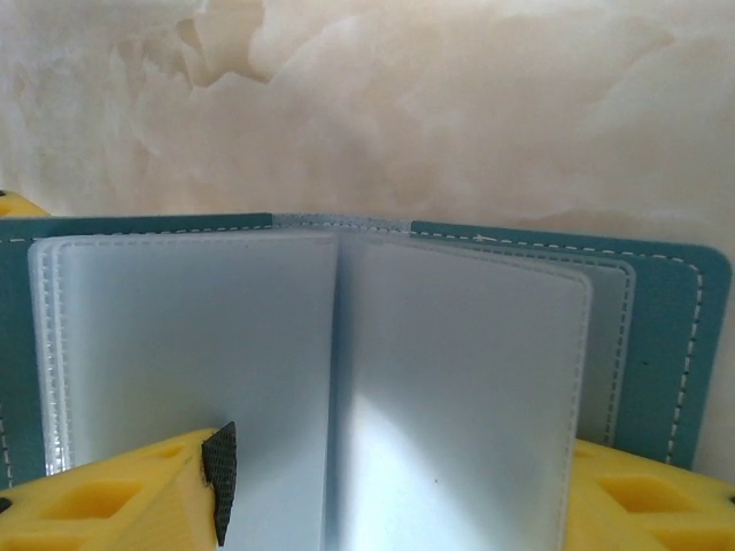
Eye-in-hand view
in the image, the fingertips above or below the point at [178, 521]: Above.
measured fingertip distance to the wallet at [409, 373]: 22 millimeters.
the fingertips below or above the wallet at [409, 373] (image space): Below.
